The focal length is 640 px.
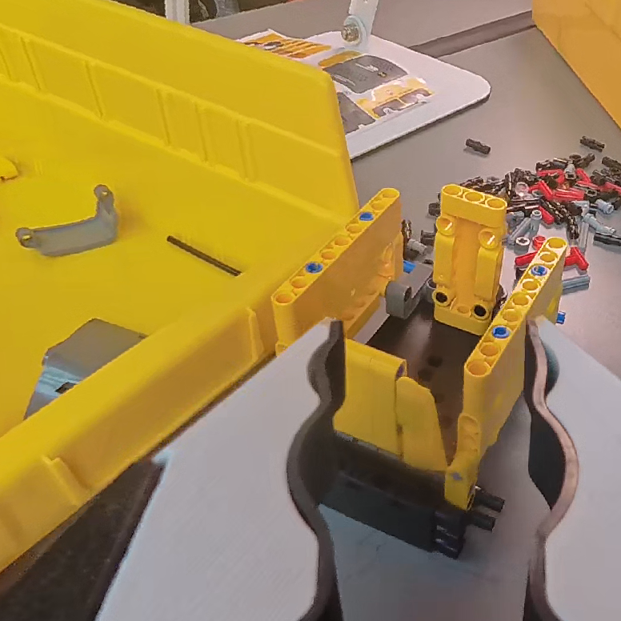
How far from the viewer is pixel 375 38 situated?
55.7 cm

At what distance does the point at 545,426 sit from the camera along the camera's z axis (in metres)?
0.10

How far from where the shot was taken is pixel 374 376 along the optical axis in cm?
17.8

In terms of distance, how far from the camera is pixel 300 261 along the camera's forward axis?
25.0 centimetres

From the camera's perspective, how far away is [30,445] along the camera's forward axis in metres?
0.19

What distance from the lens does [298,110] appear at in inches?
10.10

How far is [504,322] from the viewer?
179 mm

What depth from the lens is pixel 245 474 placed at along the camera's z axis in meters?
0.09
